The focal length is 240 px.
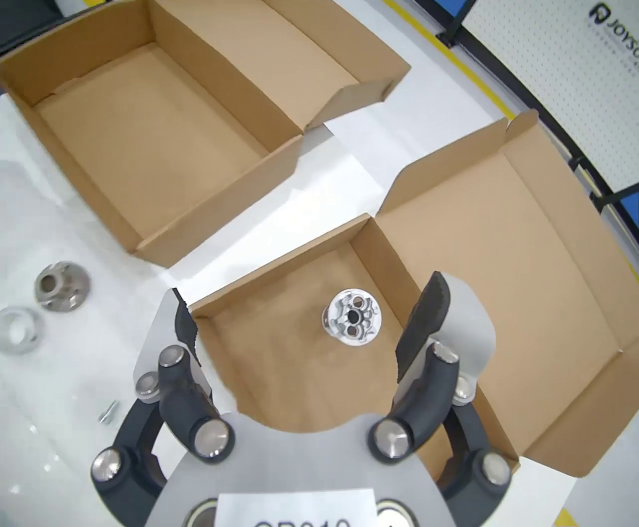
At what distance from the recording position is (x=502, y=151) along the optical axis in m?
0.27

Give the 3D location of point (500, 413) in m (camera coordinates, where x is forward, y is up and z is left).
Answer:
(0.231, -0.150, -0.189)

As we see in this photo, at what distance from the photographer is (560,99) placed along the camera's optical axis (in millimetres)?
1054

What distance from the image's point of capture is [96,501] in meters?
0.21

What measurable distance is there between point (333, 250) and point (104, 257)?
10.34 inches

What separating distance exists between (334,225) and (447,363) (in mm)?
256

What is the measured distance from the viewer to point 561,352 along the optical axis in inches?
9.77

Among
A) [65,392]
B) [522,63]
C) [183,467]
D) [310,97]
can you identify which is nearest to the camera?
[183,467]

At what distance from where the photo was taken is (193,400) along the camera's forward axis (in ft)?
0.23

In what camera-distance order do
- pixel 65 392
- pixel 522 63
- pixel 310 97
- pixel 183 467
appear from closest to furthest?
1. pixel 183 467
2. pixel 65 392
3. pixel 310 97
4. pixel 522 63

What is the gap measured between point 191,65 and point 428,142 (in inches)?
42.65

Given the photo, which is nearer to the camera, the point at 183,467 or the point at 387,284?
the point at 183,467

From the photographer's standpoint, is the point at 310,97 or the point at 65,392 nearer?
the point at 65,392

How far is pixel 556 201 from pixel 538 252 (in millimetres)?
68

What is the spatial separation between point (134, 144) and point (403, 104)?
4.008ft

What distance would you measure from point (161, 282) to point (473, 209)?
1.183 ft

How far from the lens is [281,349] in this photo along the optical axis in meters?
0.27

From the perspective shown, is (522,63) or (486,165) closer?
(486,165)

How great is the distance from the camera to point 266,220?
0.990ft

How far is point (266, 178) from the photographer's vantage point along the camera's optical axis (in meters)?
0.28

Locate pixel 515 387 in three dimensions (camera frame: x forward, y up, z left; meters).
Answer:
(0.237, -0.126, -0.209)

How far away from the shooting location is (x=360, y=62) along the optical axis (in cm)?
35.4

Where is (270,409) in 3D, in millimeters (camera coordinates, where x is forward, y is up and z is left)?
(256, -155, 47)
